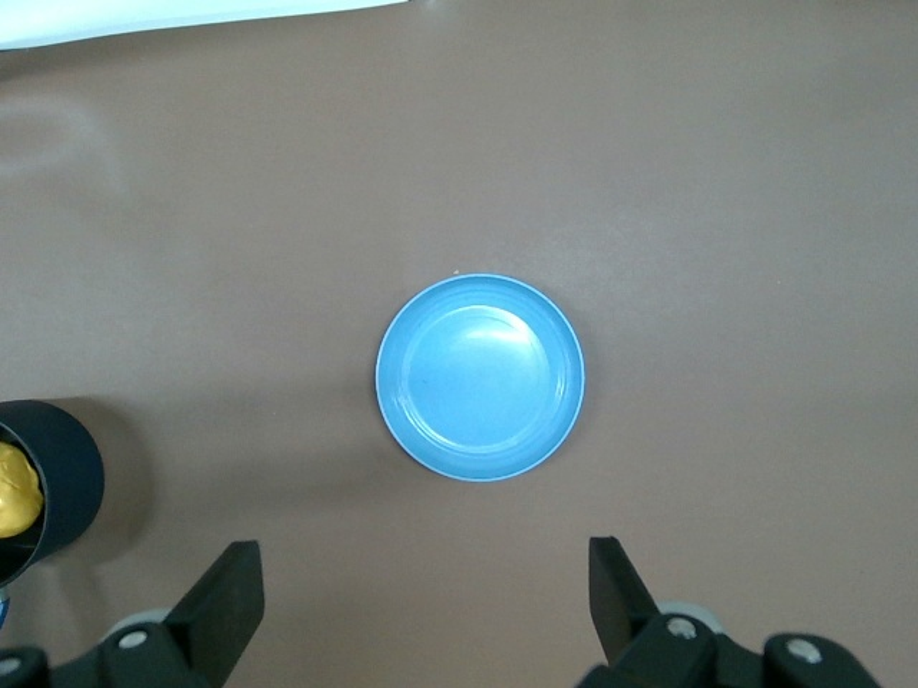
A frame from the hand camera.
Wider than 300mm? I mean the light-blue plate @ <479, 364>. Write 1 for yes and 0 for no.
0
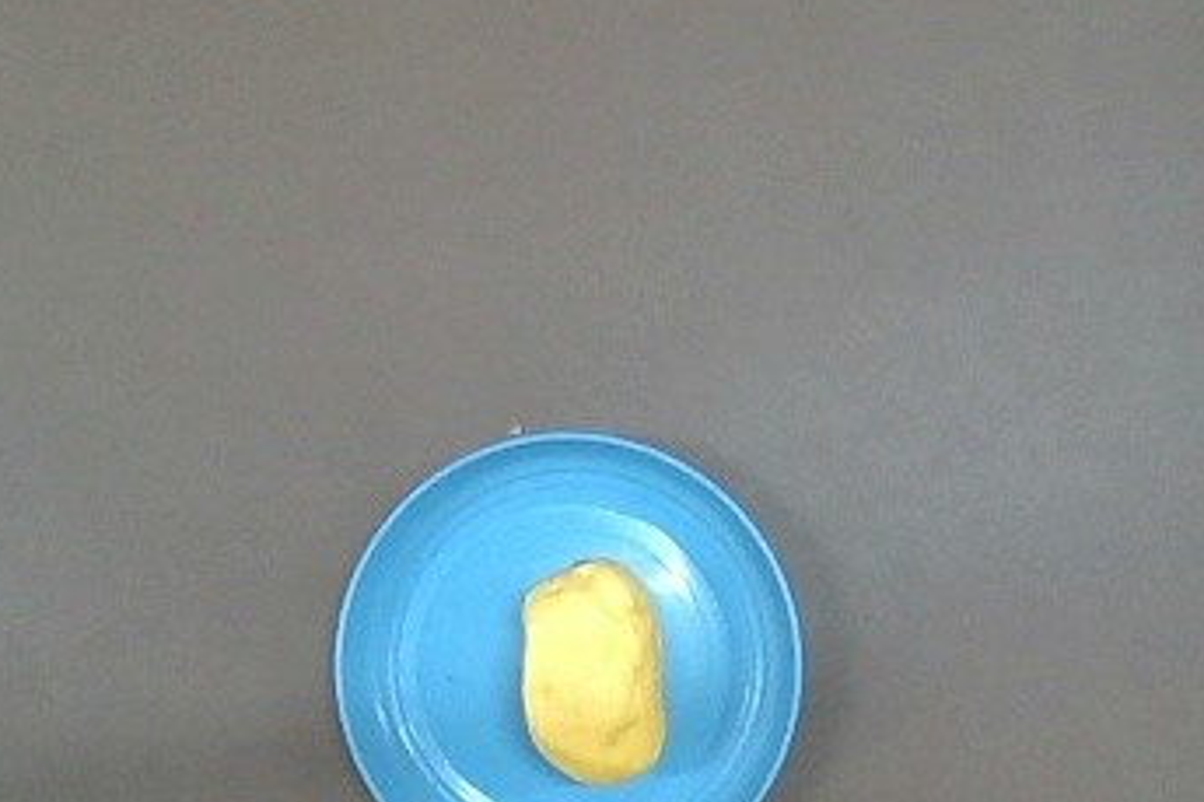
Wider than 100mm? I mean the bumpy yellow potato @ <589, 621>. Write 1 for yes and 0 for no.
0
